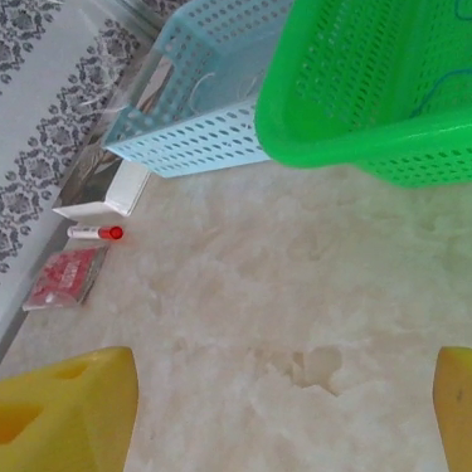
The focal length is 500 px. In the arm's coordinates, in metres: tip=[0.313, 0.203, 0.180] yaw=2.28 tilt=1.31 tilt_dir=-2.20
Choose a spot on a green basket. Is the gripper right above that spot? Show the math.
Green basket: at (374, 32)
Spot straight below the gripper: right of the picture
Error right in the picture ≈ -0.011 m
Error up in the picture ≈ 0.301 m
Picture right, in the arm's axes = (cos(yaw), sin(yaw)) = (cos(2.28), sin(2.28)) = (-0.651, 0.759)
Picture up, in the arm's axes = (-sin(yaw), cos(yaw)) = (-0.759, -0.651)
Move = error right · picture right + error up · picture up = -0.011 · (-0.651, 0.759) + 0.301 · (-0.759, -0.651) = (-0.221, -0.204) m
New position = tip + move = (0.313, 0.203) + (-0.221, -0.204) = (0.092, -0.001) m
Length of the move = √((-0.221)² + (-0.204)²) = 0.301 m
Lined up (within 0.02 m)? 0.301 ≥ 0.02, so no
